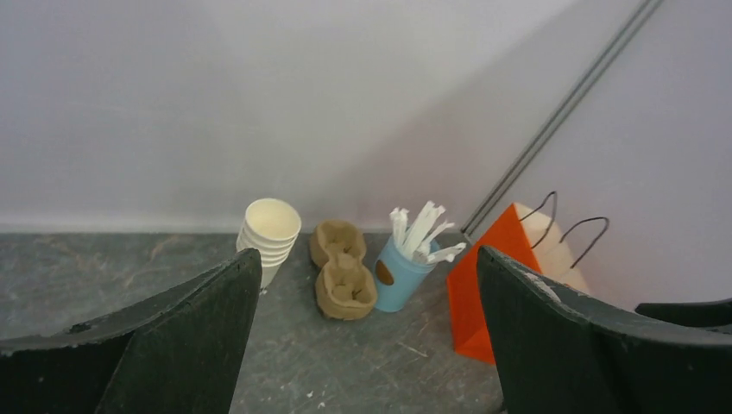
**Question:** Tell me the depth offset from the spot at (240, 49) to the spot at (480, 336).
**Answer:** about 0.180 metres

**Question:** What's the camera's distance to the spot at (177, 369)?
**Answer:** about 0.085 metres

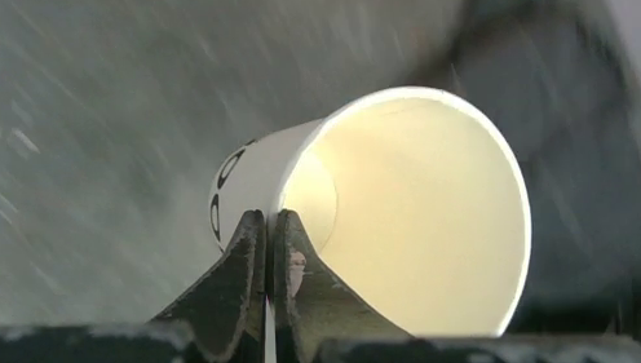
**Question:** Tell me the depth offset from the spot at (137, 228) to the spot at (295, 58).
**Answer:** about 0.062 metres

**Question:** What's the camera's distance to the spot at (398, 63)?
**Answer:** about 0.498 metres

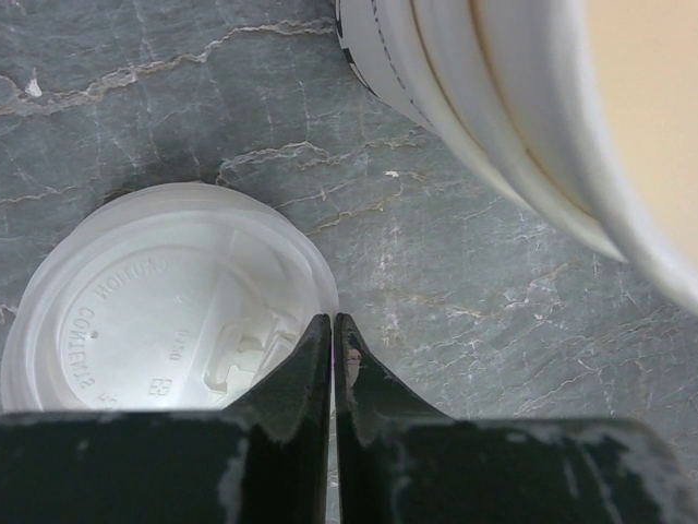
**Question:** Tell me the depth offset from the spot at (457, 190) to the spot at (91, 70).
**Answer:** about -0.040 metres

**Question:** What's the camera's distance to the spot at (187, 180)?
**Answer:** about 0.166 metres

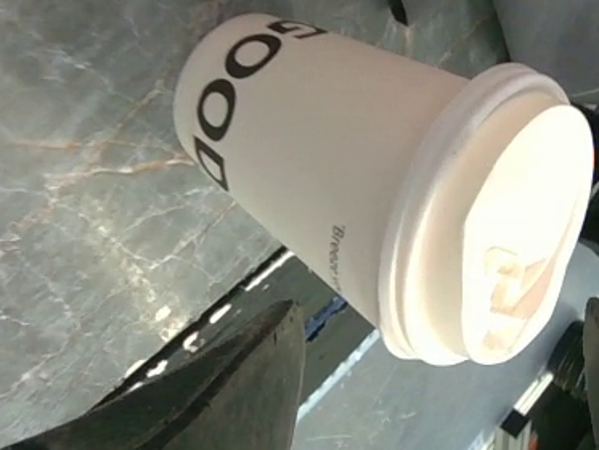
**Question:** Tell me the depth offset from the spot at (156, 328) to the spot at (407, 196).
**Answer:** about -0.128 metres

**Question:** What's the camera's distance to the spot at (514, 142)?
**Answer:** about 0.166 metres

